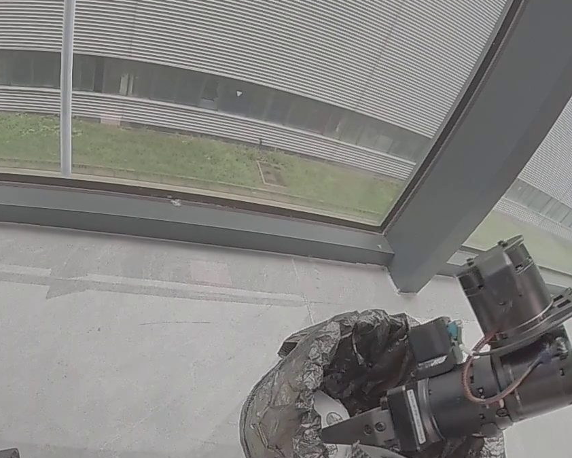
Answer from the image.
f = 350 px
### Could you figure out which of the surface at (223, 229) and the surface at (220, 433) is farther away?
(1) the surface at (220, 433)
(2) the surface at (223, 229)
2

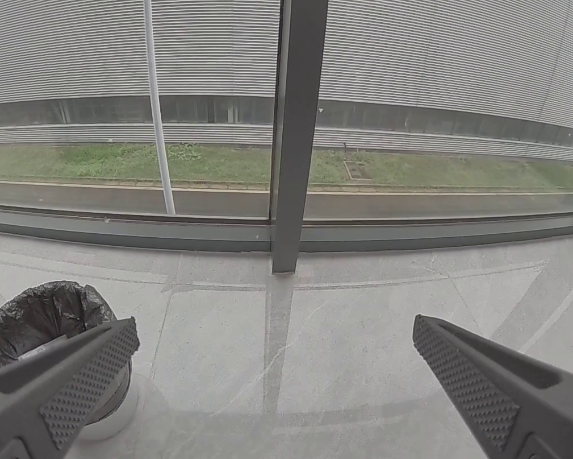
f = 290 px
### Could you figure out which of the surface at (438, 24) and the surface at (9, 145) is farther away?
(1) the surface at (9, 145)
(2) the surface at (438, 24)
1

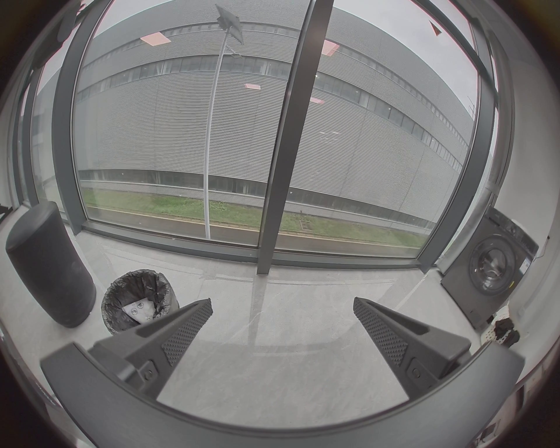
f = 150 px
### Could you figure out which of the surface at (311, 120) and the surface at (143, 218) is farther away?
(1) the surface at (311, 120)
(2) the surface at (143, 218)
2

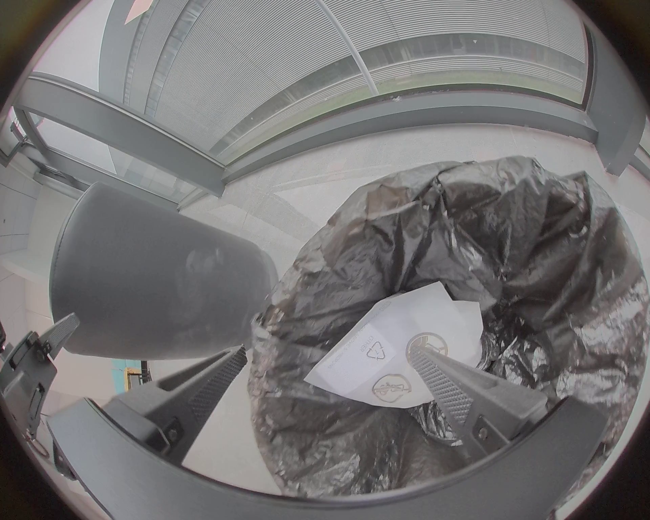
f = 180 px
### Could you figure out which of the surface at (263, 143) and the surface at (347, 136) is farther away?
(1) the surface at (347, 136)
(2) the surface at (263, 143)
2

